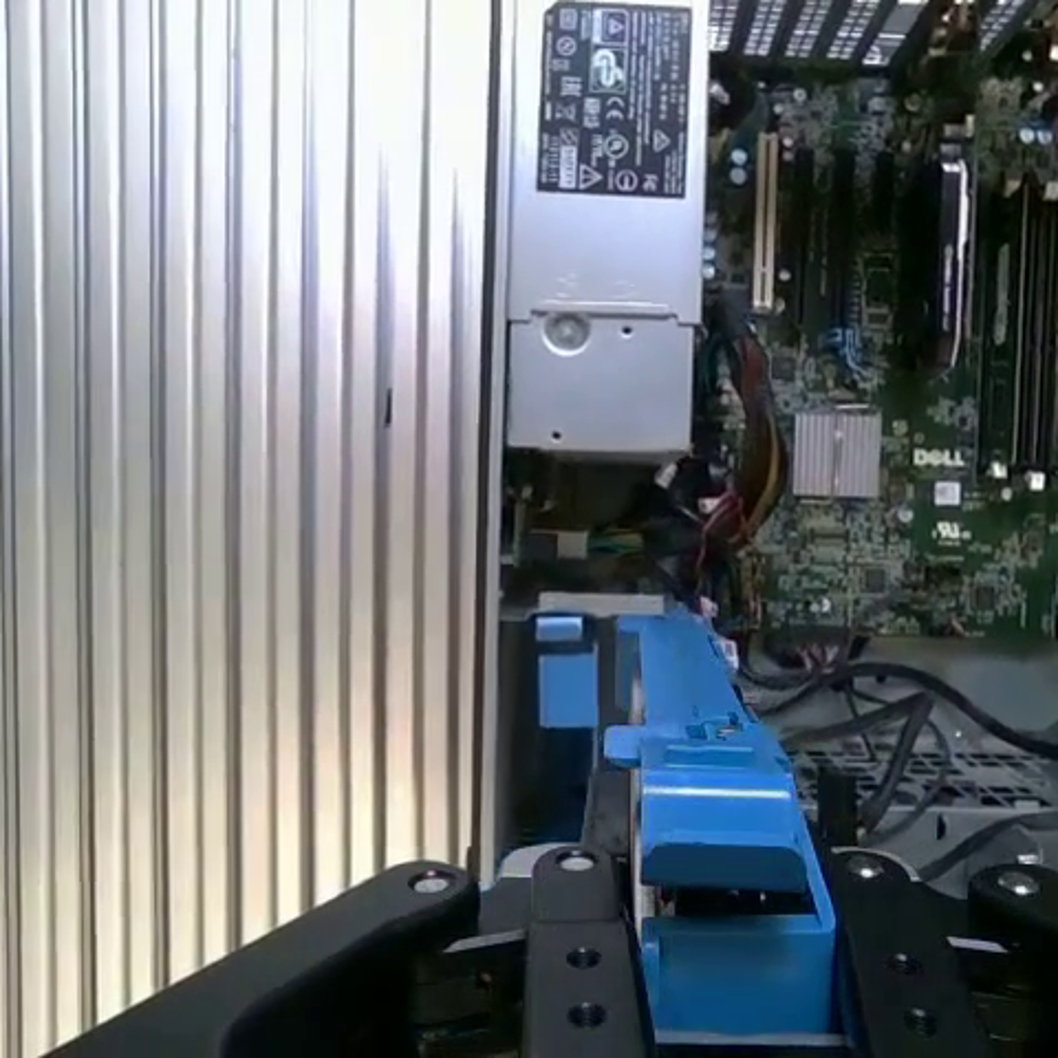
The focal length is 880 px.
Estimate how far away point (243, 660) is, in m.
0.479
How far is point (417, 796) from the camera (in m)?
0.487
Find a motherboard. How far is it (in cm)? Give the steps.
Pixel: (1056, 450)
Edge pixels: (1002, 638), (1014, 76)
Apparent size = √((1014 − 1002)² + (638 − 76)²) = 562 px
Actual size ≈ 29.0 cm
Distance = focal length × actual size ÷ apparent size = 880 × 29.0 ÷ 562 = 45.4 cm
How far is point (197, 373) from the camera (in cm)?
47.6
